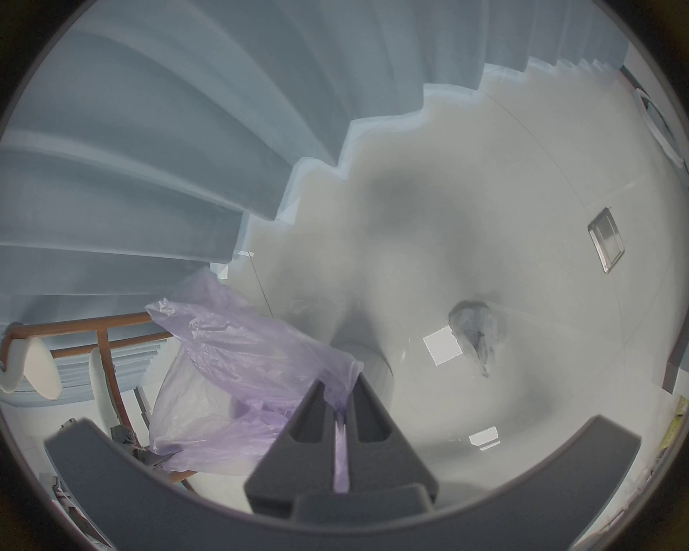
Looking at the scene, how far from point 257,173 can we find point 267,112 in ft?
0.410

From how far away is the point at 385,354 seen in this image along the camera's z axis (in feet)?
1.188

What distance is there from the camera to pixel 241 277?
515mm

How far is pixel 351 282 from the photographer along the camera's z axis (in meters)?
0.390

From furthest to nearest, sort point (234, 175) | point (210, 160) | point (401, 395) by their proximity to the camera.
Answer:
point (401, 395)
point (234, 175)
point (210, 160)

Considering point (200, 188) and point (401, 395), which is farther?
point (401, 395)

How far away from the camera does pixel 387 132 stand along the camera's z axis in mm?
344

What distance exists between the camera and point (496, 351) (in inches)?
10.99

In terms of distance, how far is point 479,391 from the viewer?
0.286 meters

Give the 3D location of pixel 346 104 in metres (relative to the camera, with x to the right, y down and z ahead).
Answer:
(0.005, -0.356, 0.301)

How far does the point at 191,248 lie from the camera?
0.368 meters

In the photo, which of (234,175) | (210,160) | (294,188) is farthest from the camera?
(294,188)

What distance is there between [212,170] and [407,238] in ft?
1.226

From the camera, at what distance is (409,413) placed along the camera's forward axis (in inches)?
13.24

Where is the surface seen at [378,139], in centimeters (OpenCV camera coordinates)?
(7.7, -30.2, 35.3)

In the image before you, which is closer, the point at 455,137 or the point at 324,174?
the point at 455,137

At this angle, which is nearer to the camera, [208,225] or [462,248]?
[462,248]

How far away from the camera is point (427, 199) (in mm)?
329

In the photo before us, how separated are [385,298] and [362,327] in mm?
79

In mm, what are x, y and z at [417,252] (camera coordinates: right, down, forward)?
(141, -46, 342)

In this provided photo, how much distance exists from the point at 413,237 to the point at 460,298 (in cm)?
14.8

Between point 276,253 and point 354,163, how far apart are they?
0.951 ft

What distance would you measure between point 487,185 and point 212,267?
796mm
